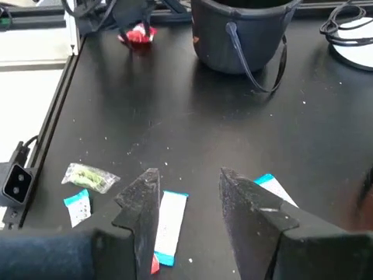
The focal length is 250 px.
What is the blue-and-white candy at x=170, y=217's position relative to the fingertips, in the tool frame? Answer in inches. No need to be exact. 0 left / 6 down / 6 forward
